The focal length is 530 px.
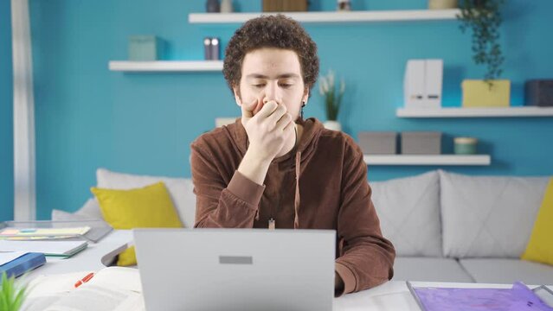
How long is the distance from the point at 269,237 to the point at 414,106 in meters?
2.66

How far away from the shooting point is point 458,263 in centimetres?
260

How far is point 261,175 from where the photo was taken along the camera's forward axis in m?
1.14

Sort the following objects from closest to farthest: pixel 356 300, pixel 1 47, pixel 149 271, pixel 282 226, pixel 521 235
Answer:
pixel 149 271 → pixel 356 300 → pixel 282 226 → pixel 521 235 → pixel 1 47

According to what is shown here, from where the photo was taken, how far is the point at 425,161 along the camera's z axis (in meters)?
3.24

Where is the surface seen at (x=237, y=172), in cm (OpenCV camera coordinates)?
(-8, 4, 114)

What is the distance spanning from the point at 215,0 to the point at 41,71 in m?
1.29

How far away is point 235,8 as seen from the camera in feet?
11.4

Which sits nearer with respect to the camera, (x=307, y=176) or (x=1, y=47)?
(x=307, y=176)

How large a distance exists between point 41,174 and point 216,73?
1396 mm

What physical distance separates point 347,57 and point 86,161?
6.22 feet

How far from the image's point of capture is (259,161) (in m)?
1.15

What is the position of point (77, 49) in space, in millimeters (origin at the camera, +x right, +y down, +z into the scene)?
(-1331, -709, 3539)

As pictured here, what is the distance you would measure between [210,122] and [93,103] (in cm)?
80

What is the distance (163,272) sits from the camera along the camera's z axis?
2.58 ft

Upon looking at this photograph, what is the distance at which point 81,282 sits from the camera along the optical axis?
1090mm

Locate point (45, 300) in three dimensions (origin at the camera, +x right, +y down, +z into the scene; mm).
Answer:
(-434, 272, 993)

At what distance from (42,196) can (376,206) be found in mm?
2313

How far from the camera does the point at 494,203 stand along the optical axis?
2662mm

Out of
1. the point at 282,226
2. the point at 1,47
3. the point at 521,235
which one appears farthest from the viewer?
the point at 1,47

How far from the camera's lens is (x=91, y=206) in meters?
2.73

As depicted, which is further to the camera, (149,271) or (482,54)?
(482,54)
